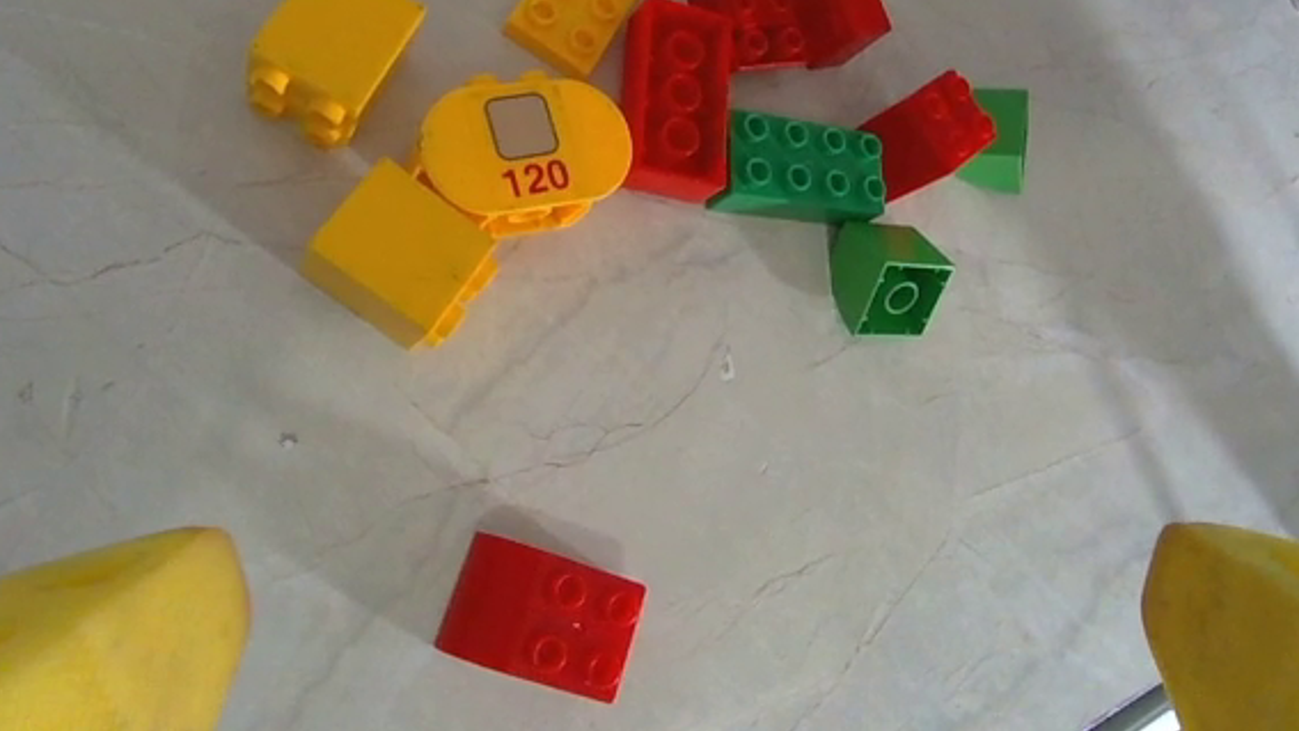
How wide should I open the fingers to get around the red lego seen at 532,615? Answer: Looks like 0.03 m.
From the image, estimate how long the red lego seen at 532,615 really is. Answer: Probably 0.05 m.
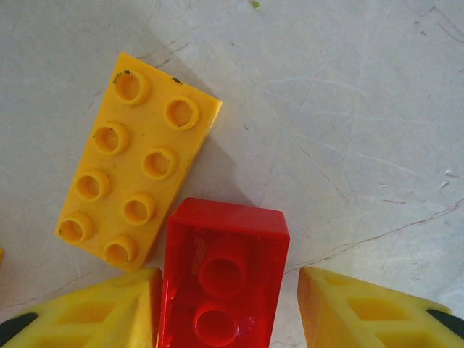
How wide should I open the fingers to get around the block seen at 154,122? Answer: Looks like 0.03 m.
